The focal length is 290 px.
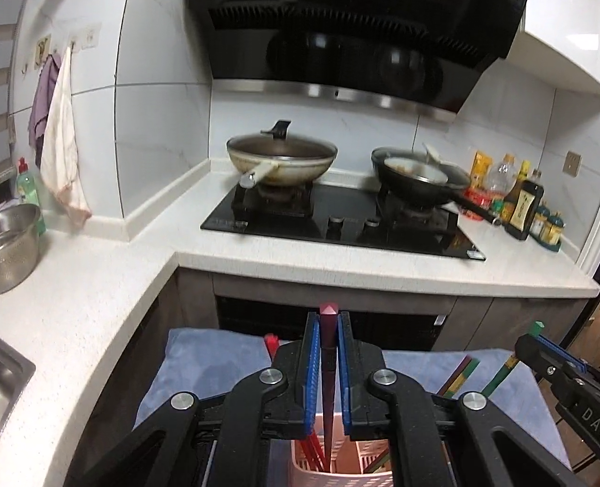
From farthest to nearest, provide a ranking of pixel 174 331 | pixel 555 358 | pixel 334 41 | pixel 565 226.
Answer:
pixel 565 226
pixel 334 41
pixel 174 331
pixel 555 358

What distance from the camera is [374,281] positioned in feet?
1.969

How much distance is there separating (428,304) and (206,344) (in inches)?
19.96

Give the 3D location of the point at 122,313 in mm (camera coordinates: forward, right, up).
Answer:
(414, -303, -116)

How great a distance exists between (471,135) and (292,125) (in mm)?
712

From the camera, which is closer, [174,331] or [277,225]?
[174,331]

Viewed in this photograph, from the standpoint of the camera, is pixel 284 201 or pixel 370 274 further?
pixel 284 201

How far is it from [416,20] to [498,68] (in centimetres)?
57.3

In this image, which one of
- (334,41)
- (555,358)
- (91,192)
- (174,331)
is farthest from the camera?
(334,41)

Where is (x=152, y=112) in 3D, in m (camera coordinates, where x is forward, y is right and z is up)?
(0.616, -0.381, 0.329)

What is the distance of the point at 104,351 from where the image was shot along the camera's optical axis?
340 mm

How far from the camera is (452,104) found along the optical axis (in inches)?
32.64

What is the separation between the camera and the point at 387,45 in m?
0.700

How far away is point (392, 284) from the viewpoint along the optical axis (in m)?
0.603

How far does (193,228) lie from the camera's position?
68.9 cm

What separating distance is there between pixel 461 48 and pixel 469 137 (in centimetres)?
44.0

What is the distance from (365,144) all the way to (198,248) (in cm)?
72.7

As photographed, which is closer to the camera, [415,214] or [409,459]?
[409,459]

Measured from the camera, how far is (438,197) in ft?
2.351

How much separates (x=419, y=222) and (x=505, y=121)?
26.27 inches

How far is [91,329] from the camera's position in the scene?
371 millimetres

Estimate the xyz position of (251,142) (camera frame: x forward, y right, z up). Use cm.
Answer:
(76.5, -13.8, 28.0)

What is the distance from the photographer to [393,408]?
0.063 m
